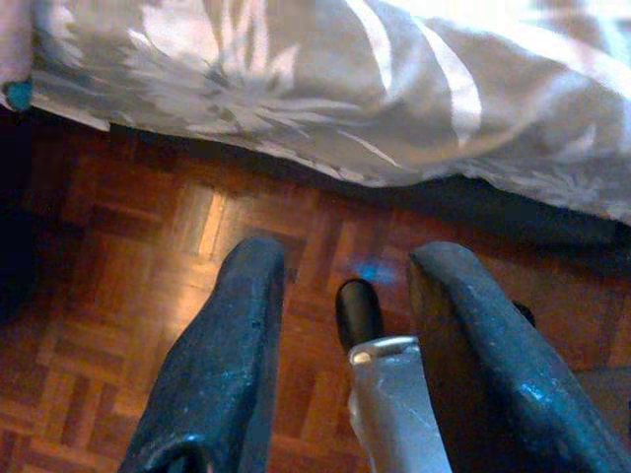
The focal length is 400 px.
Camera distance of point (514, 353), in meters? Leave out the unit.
0.061
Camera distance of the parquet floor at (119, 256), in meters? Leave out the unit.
0.697
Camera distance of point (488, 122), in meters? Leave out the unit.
0.263
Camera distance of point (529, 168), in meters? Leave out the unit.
0.294
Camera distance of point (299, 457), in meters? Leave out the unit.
0.675
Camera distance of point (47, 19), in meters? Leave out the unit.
0.270
